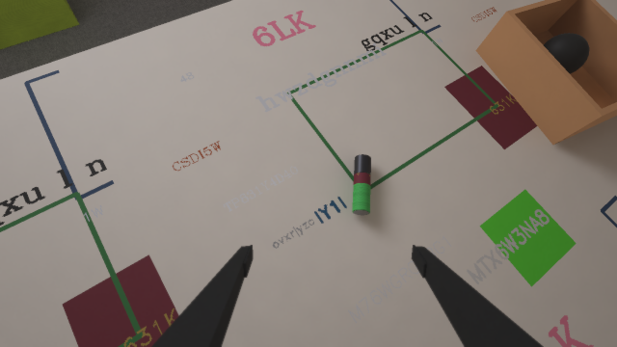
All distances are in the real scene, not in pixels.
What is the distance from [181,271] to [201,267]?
0.047 feet

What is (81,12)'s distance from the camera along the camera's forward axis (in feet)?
4.409

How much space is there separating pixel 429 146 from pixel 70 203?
30.3cm

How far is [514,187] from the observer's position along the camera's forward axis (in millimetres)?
290

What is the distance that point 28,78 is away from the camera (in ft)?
0.916

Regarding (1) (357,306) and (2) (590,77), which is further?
(2) (590,77)

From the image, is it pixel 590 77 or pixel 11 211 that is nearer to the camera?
pixel 11 211

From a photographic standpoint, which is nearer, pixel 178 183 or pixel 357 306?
pixel 357 306

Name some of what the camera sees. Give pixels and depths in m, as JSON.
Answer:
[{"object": "battery", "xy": [362, 185], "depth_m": 0.258}, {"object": "ball", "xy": [569, 50], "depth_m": 0.314}, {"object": "bin", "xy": [545, 75], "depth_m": 0.299}]

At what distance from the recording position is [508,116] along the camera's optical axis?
32.4 cm

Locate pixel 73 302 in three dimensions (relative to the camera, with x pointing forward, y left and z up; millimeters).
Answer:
(214, 159, -87)

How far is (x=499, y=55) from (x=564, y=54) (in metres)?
0.057

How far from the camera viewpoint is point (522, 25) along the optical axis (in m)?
0.305

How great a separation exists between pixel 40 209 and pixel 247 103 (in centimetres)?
17.9

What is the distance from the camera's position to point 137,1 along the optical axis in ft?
4.604

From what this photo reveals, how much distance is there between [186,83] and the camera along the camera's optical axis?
29.6 cm

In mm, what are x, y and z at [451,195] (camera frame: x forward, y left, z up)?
(280, -126, -19)

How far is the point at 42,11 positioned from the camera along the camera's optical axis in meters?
1.199
